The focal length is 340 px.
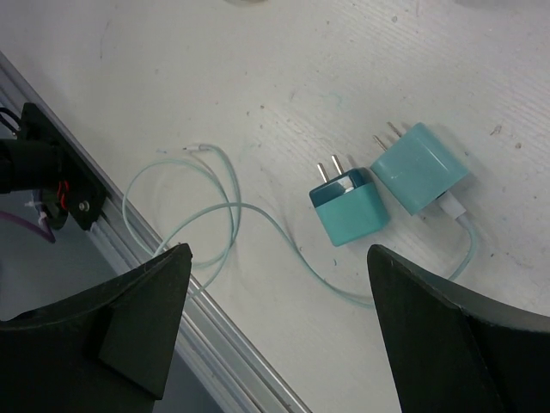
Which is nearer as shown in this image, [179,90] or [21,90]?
[179,90]

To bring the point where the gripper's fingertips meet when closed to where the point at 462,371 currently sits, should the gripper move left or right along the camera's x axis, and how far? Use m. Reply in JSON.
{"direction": "right", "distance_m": 0.040}

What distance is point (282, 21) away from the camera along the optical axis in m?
0.263

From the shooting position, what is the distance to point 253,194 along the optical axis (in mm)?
302

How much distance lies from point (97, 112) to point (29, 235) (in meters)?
0.271

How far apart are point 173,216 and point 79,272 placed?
0.215 meters

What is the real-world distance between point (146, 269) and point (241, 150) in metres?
0.205

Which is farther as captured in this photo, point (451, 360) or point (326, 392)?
point (326, 392)

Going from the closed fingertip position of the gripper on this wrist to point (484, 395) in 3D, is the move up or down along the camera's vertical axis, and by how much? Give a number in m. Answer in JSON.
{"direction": "down", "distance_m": 0.019}

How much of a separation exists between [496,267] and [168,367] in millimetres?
201

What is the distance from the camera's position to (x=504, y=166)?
0.665 ft

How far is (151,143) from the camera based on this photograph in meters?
0.360

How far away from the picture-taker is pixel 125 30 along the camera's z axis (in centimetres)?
35.5

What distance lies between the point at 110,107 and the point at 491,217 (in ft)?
1.290

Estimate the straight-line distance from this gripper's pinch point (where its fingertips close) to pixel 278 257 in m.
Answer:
0.150

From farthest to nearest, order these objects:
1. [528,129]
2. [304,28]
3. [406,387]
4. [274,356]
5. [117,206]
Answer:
[117,206]
[274,356]
[304,28]
[528,129]
[406,387]

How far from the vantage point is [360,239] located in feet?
0.841

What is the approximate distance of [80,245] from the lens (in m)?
0.457

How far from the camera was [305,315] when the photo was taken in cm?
29.2

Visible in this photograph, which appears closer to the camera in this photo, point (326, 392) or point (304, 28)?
point (304, 28)

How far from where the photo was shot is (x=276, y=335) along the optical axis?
0.312m

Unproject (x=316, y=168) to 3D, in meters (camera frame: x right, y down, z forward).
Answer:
(0.027, -0.034, 0.266)

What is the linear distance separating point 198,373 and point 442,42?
378 mm

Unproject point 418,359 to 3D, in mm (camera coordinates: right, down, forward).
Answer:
(39, 42, 95)

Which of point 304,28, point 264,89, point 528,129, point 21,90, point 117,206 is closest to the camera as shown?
point 528,129

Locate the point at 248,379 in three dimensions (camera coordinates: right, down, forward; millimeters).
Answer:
(-33, 167, 335)

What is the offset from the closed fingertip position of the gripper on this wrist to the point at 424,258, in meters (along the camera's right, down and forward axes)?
(0.101, 0.015, 0.085)
